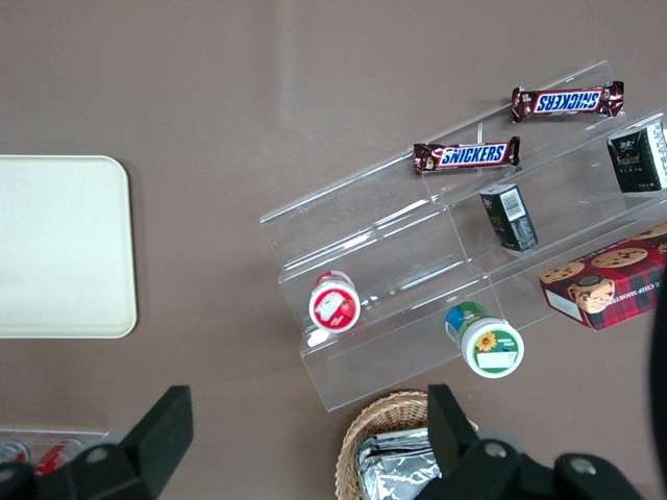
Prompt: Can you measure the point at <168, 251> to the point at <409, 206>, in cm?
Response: 34.5 centimetres

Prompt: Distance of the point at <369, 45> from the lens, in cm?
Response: 55.3 centimetres

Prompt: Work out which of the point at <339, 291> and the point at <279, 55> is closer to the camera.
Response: The point at <339, 291>

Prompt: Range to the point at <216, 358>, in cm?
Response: 61.0 centimetres

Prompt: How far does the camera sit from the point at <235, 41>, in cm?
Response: 55.2 centimetres

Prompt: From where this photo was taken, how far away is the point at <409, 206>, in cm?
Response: 57.5 centimetres

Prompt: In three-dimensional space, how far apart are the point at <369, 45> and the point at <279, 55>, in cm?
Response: 12.0 centimetres

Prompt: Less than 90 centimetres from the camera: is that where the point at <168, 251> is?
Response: Yep

